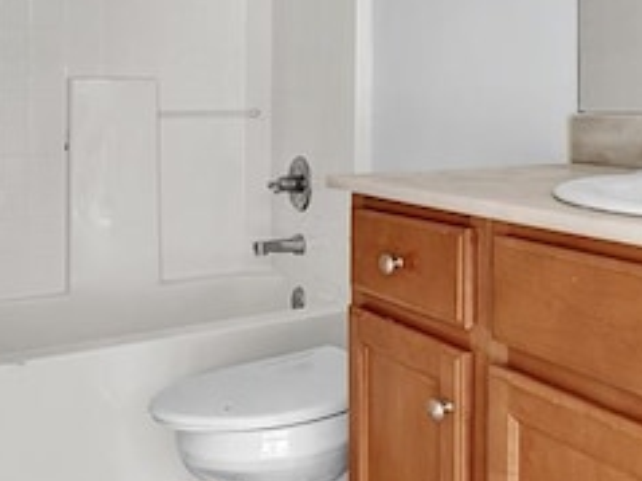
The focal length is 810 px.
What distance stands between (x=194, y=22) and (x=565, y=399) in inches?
91.2

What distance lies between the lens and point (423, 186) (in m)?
1.20

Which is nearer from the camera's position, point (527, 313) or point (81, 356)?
point (527, 313)

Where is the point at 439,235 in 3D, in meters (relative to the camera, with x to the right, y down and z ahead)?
(0.17, -0.01, 1.15)

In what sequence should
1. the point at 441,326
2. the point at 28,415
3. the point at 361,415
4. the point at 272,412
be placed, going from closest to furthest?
the point at 441,326
the point at 361,415
the point at 272,412
the point at 28,415

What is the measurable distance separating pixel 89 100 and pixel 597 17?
5.99ft

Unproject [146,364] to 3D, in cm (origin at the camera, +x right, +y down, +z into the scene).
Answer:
(-41, 30, 230)

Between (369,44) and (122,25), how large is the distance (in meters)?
0.95

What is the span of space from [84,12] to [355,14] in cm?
97

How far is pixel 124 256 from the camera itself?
2924mm

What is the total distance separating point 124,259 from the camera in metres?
2.92

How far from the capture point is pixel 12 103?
2.75 m

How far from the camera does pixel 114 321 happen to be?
9.48 ft

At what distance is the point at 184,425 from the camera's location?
5.77 feet

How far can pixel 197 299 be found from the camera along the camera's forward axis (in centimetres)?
295

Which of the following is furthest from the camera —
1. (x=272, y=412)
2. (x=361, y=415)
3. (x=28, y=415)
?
(x=28, y=415)

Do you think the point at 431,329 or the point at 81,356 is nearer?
the point at 431,329

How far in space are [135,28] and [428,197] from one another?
1.98m

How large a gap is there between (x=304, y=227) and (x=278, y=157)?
0.30 m

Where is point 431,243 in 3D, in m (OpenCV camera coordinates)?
(0.16, 0.00, 1.17)

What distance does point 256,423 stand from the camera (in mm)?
1732

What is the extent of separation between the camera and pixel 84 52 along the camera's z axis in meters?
2.80
